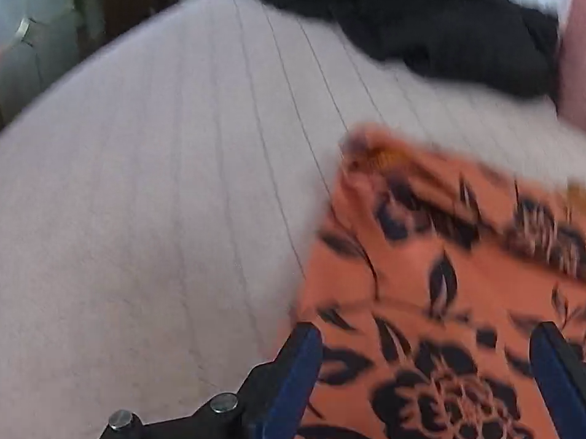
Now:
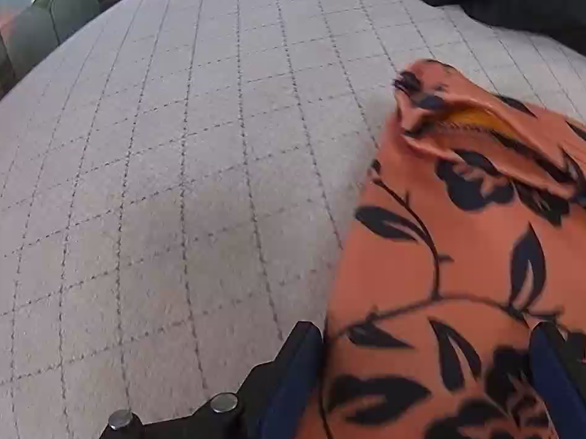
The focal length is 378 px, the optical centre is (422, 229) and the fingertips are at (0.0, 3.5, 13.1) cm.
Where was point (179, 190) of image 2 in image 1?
[171, 230]
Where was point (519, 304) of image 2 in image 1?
[438, 307]
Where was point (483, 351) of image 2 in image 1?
[411, 338]
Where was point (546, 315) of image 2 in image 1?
[458, 316]
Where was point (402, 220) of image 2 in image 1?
[349, 244]
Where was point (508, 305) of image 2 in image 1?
[429, 308]
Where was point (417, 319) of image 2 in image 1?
[364, 312]
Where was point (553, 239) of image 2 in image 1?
[463, 261]
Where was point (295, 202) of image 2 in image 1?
[265, 238]
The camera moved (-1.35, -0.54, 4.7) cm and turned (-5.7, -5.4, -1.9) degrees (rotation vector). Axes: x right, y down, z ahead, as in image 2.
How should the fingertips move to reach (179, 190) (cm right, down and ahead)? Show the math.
Match in image 1: (171, 230)
Lens distortion: too large to triangulate
Depth by eye ≈ 15.0 cm
Right of the camera ≈ -11.4 cm
Down from the camera ≈ -1.8 cm
Offset = (right, down, depth) − fingertips = (-11.4, -1.8, 15.0) − (0.0, 3.5, 13.1) = (-11.4, -5.3, 1.9) cm
Between the fingers? no
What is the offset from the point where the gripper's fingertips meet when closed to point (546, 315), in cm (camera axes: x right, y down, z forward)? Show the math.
Match in image 1: (458, 316)
Lens distortion: too large to triangulate
Depth by eye ≈ 13.0 cm
Right of the camera ≈ 4.5 cm
Down from the camera ≈ 3.1 cm
Offset = (right, down, depth) − fingertips = (4.5, 3.1, 13.0) − (0.0, 3.5, 13.1) = (4.5, -0.4, -0.1) cm
Between the fingers? maybe
